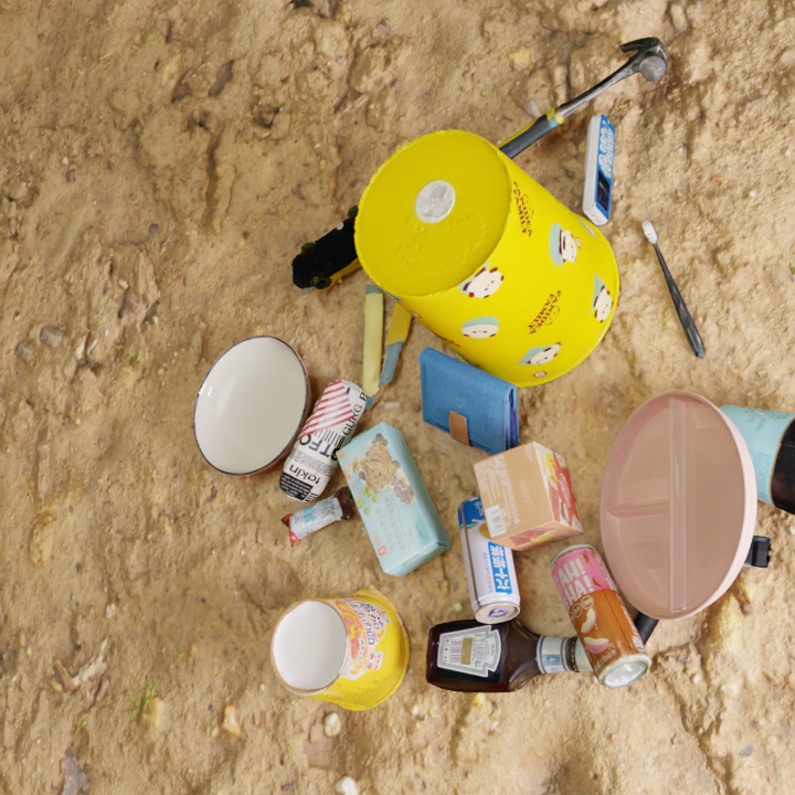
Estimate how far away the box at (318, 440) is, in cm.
128.4
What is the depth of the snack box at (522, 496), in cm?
111.3
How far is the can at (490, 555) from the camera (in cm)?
112.4
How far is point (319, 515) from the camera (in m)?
1.261
